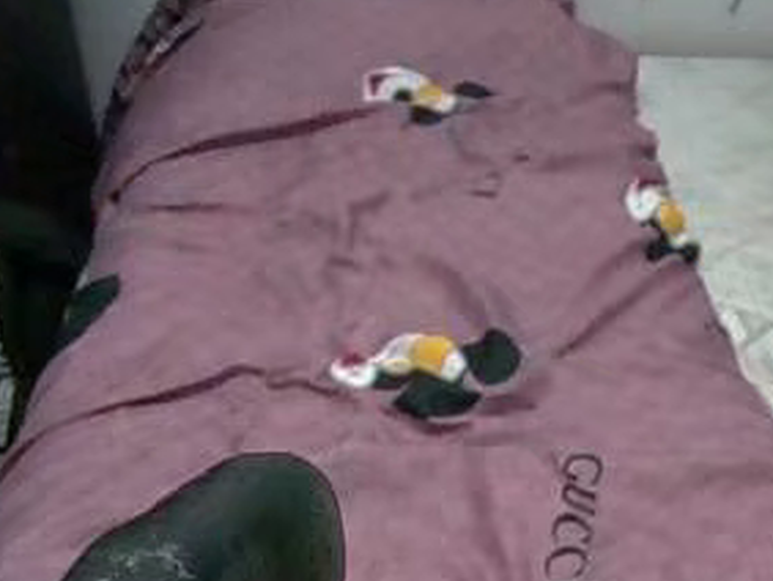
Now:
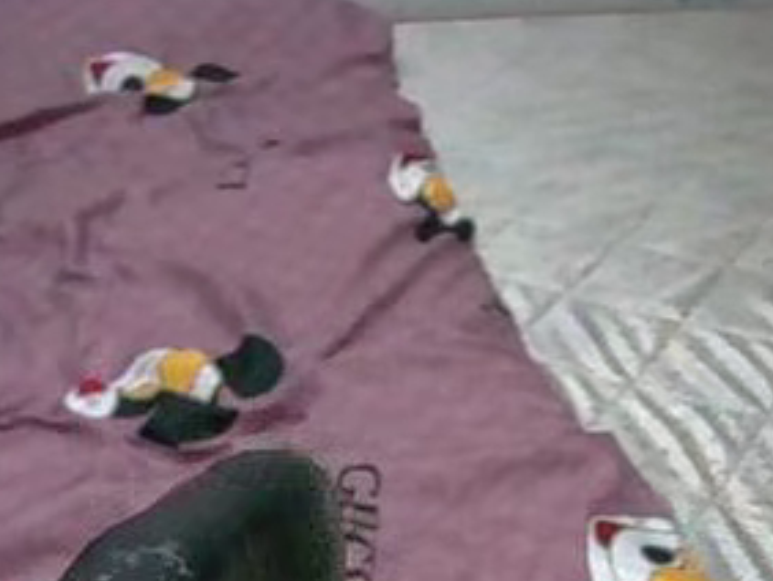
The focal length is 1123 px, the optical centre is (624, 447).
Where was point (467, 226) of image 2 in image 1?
[693, 249]
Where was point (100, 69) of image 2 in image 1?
[377, 81]
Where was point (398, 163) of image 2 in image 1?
[635, 185]
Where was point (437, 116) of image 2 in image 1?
[671, 145]
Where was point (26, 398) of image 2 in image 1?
[297, 363]
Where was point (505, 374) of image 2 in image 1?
[720, 389]
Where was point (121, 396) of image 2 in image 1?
[379, 370]
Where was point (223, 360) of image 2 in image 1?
[468, 348]
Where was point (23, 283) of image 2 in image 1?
[300, 263]
